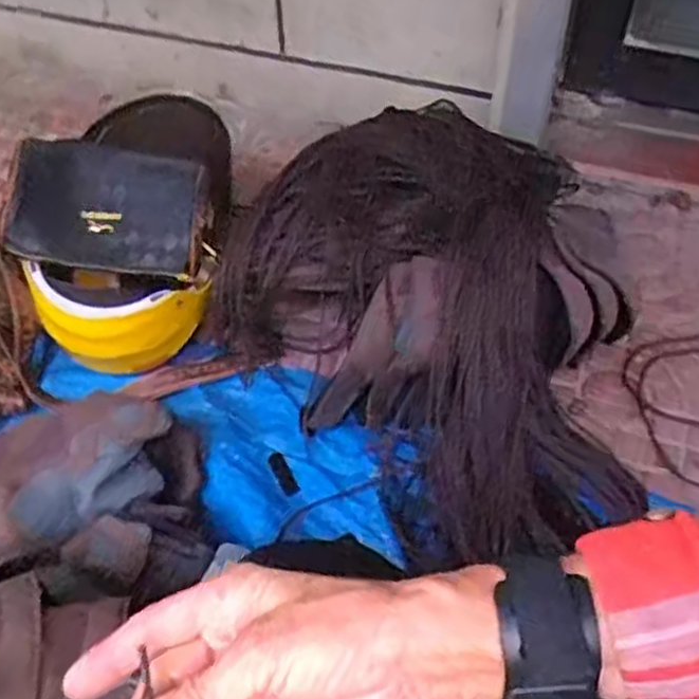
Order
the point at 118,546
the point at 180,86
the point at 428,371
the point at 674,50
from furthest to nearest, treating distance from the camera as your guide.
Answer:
1. the point at 180,86
2. the point at 674,50
3. the point at 428,371
4. the point at 118,546

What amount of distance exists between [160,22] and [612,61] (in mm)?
714

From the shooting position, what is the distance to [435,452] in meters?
0.852

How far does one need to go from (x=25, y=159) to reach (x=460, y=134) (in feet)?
1.680

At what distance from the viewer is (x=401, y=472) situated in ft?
2.866

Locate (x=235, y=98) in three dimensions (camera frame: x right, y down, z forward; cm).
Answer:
(-19.1, -41.8, 130.5)

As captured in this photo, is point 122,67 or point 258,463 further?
point 122,67

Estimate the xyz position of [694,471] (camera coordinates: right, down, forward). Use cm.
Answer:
(38.9, 13.7, 88.7)

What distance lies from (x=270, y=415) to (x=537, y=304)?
0.338m

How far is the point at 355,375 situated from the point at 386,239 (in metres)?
0.175

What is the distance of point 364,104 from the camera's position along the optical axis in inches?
47.62

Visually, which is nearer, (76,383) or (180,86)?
(76,383)

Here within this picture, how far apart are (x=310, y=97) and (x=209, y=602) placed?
105.6cm

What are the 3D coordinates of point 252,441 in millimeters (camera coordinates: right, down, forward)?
(-112, 106, 906)

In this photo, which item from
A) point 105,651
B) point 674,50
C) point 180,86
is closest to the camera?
point 105,651

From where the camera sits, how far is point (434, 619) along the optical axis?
294 mm

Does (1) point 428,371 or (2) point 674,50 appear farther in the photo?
(2) point 674,50

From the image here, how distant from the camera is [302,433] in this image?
0.910 m

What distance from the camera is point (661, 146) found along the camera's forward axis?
1238mm

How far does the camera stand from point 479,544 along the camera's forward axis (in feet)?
2.678

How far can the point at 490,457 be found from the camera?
837mm

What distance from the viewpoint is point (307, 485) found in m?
0.878

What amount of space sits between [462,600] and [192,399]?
2.227 feet
